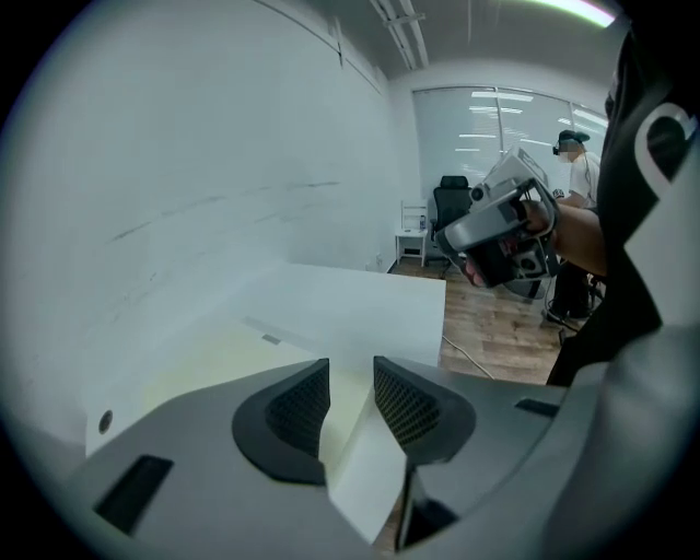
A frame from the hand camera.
Now determine: point (434, 263) or point (369, 326), which is farther from the camera?
1) point (369, 326)
2) point (434, 263)
2)
Depth estimate for the folder located at (207, 366), please.
1) 69.8 inches
2) 7.8 inches
3) 33.6 inches
4) 16.2 inches
2)
depth from camera for point (272, 133)
1) 40.5 inches
2) 9.4 inches
3) 19.5 inches
3)
